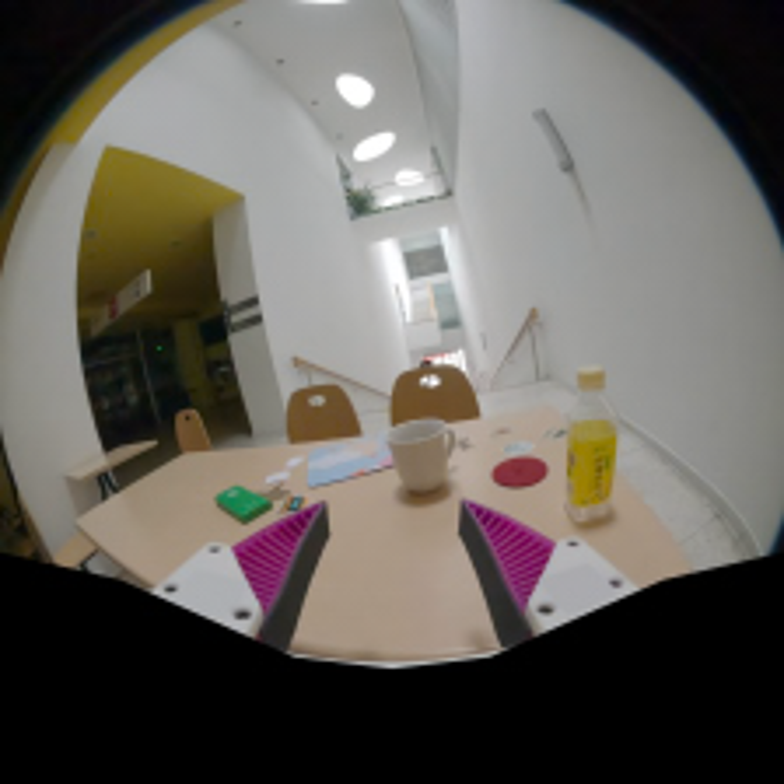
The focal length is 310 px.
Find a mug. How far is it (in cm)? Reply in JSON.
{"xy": [421, 456], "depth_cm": 41.9}
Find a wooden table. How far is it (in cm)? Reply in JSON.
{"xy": [386, 561], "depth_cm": 30.8}
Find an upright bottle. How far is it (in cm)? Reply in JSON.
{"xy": [593, 456], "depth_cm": 26.1}
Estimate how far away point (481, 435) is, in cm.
61.8
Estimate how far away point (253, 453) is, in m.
0.801
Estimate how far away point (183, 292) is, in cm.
543.4
